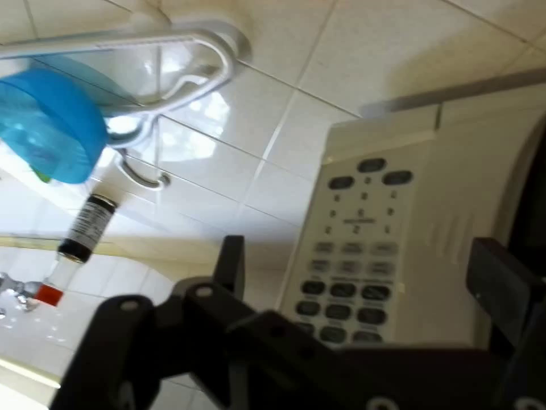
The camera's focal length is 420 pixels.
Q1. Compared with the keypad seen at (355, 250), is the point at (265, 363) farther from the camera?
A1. No

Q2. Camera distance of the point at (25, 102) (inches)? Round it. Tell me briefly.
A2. It's roughly 14 in from the lens.

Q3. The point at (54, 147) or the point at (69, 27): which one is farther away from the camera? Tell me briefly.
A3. The point at (54, 147) is deeper.

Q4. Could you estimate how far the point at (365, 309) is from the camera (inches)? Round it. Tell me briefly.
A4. I'd say 8 in.

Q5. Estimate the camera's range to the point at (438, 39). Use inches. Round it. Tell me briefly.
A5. Somewhere near 10 in.

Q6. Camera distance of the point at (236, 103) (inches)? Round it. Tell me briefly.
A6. I'd say 14 in.

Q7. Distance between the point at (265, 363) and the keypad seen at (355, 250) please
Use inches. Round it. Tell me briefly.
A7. About 6 in.

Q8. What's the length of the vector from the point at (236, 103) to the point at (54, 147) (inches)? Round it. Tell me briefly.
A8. Somewhere around 7 in.

